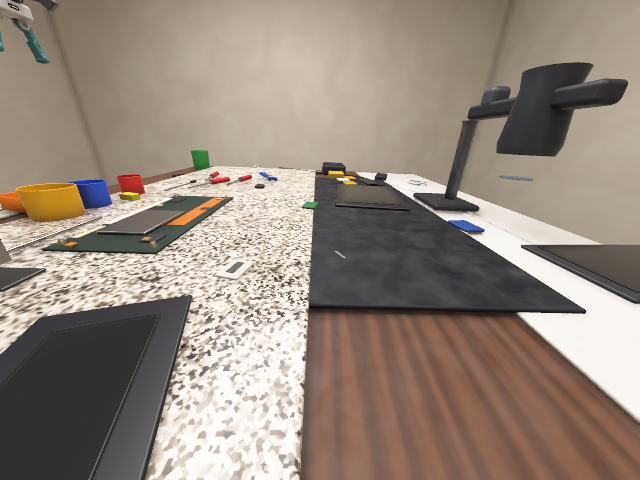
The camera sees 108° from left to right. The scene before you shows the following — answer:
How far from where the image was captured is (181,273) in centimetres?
32.7

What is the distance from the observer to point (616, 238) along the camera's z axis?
1.253 metres

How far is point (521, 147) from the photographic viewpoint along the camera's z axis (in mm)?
459

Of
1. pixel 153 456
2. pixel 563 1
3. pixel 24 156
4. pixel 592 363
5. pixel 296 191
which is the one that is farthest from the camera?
pixel 24 156

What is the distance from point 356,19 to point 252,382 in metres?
2.774

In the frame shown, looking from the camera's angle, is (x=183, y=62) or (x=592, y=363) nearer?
(x=592, y=363)

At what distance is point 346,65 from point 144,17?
5.905 feet

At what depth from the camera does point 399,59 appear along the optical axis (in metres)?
2.142

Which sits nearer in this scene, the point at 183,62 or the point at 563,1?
the point at 563,1

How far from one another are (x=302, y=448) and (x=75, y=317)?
0.258 metres

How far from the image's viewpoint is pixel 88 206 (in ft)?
1.876

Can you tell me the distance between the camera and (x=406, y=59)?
2142mm

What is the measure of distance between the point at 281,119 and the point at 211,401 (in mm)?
2556

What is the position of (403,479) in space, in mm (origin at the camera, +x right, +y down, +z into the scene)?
(53, 151, 146)

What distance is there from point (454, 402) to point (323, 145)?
250.9 cm

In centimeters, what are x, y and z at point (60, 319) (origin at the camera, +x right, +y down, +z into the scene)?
(-26.2, 8.0, 23.3)

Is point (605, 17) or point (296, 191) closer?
point (296, 191)

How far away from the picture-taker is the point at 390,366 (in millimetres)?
219

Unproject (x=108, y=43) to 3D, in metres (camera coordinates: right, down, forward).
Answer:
(-1.896, -1.761, 2.073)

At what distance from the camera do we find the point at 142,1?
1.962m

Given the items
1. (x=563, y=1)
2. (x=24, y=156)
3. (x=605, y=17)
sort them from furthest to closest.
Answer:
(x=24, y=156)
(x=563, y=1)
(x=605, y=17)

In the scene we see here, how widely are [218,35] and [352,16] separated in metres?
1.194

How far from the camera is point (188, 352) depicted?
209mm
